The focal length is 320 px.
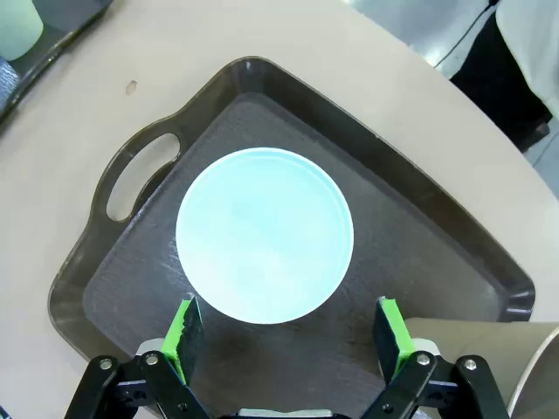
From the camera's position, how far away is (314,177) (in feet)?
0.673

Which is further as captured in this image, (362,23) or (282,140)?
(362,23)

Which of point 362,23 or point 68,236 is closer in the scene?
point 68,236

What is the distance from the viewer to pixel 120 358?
21.1 centimetres

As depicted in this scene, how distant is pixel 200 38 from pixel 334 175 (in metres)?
0.189

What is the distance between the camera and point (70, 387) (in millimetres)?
207

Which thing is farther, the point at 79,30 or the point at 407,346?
the point at 79,30

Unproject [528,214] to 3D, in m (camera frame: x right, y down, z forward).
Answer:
(0.290, -0.003, 0.296)

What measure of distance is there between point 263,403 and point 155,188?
19.4cm

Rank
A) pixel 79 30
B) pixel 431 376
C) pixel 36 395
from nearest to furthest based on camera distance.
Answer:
pixel 431 376, pixel 36 395, pixel 79 30

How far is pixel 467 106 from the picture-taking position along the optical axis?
0.304 m

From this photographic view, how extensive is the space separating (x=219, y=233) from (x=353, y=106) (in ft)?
0.585

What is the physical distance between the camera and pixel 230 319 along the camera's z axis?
233mm

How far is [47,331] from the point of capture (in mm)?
212

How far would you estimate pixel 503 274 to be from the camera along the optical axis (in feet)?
0.883

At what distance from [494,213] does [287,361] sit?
25.8 cm

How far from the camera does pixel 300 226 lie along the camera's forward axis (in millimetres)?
202

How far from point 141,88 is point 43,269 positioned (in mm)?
188

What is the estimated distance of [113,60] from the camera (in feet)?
0.846

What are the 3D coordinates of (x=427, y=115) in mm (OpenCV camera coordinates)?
(147, -104, 292)

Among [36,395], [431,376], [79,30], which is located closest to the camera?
[431,376]

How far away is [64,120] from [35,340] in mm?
208

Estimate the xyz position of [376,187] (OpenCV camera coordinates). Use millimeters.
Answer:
(80, -26, 266)
